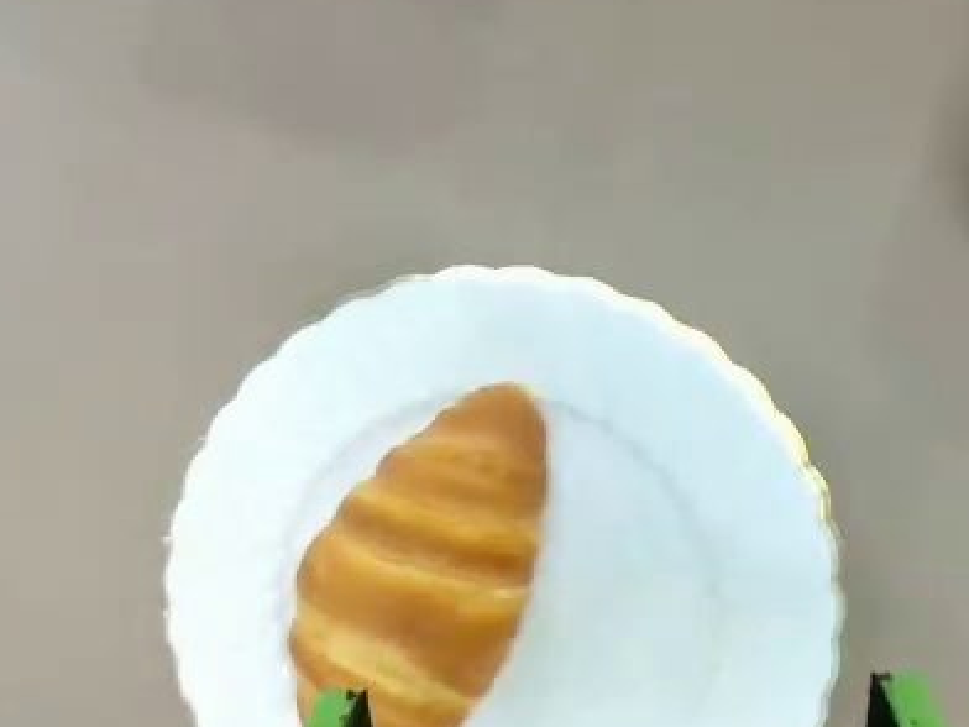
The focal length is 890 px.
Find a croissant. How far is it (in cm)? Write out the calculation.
Position in the image: (416, 574)
Edges: (341, 502), (512, 637)
Span in the image = √((512 − 341)² + (637 − 502)²) = 218 px
Physical span ≈ 6.6 cm
Distance = focal length × physical span ÷ span in the image = 890 × 6.6 ÷ 218 = 26.9 cm
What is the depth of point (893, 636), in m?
0.288
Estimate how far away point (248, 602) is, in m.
0.282
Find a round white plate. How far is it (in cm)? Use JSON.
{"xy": [653, 713], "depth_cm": 28.2}
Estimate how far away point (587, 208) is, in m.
0.284
